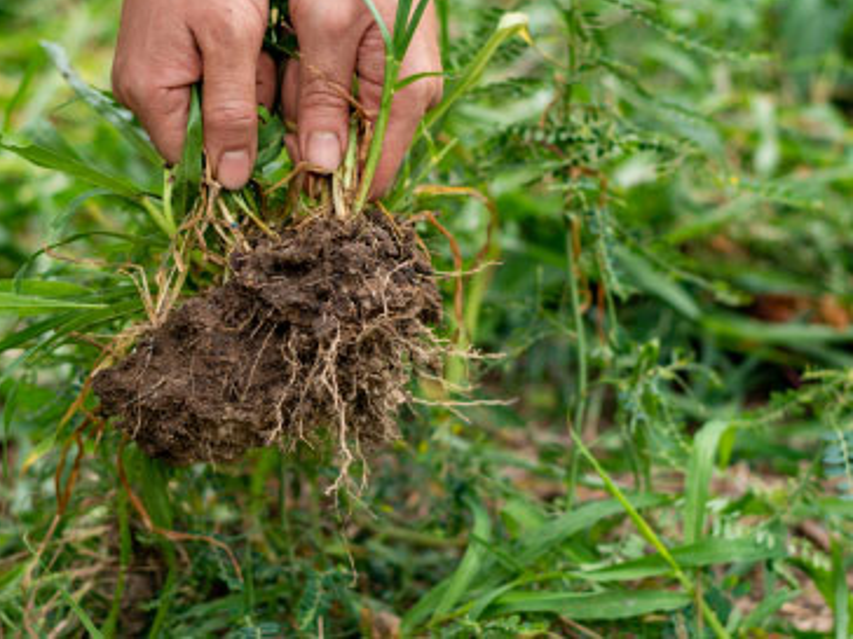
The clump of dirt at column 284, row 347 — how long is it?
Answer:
16.0 cm
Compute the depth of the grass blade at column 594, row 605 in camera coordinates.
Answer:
79.0 cm
